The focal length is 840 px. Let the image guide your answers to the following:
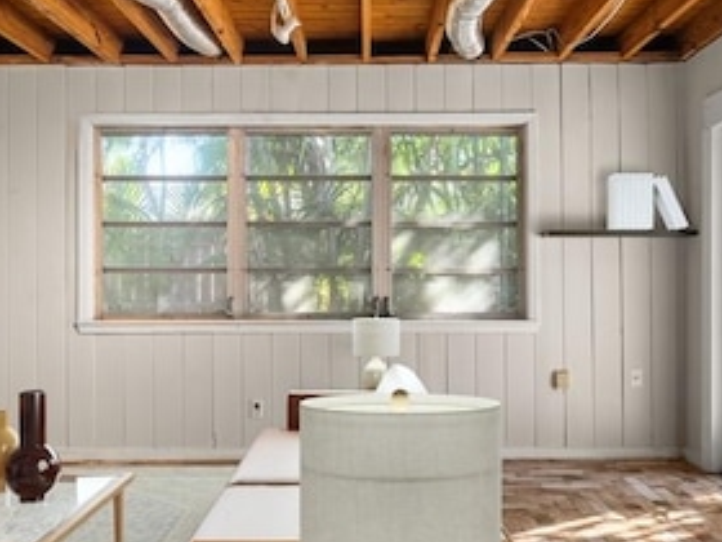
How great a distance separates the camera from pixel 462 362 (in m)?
5.96

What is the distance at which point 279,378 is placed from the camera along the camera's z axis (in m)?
5.96

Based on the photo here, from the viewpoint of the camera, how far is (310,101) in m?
6.07

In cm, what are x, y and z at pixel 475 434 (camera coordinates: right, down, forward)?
(16, 23, 118)

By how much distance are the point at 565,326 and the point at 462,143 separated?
4.96 feet

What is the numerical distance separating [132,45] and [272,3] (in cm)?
131

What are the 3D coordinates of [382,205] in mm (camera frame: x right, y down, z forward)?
(159, -466, 6103)

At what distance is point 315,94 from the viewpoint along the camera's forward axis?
6.08 meters

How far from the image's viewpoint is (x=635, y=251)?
6006 mm

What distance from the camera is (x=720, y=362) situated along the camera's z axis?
18.0 feet

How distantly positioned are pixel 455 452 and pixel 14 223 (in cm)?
553

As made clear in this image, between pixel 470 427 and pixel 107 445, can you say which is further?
pixel 107 445

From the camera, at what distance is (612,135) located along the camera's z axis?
6058 mm

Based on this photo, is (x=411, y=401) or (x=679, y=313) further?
(x=679, y=313)

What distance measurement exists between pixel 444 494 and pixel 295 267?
499 cm

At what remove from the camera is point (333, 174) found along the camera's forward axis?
6151mm

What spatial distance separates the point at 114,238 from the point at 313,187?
1.48m

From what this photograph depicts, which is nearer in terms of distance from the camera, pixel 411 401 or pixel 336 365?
pixel 411 401

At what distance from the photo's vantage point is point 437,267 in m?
6.11

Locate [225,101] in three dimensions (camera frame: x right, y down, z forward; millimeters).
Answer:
(-962, -1192, 6065)

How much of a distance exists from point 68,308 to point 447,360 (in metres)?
2.72
